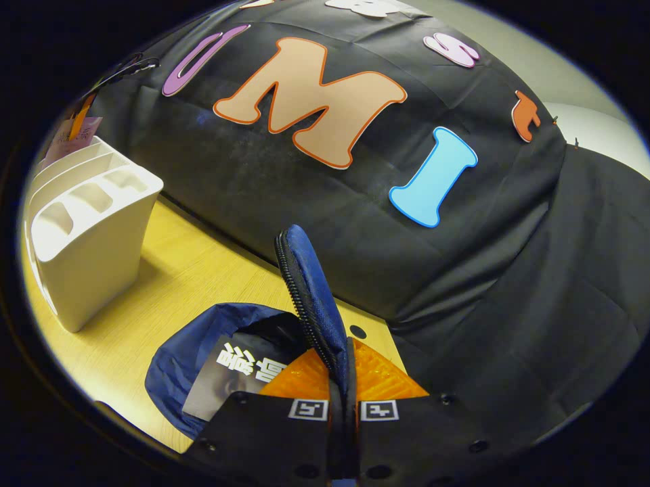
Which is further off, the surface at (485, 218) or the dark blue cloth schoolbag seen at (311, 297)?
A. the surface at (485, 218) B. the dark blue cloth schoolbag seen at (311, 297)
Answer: A.
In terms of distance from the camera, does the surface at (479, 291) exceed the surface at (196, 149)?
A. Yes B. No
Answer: A.
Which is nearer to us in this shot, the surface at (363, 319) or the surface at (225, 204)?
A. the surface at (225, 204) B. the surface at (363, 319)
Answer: A.
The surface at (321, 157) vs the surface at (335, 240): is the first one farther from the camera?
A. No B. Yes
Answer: A.
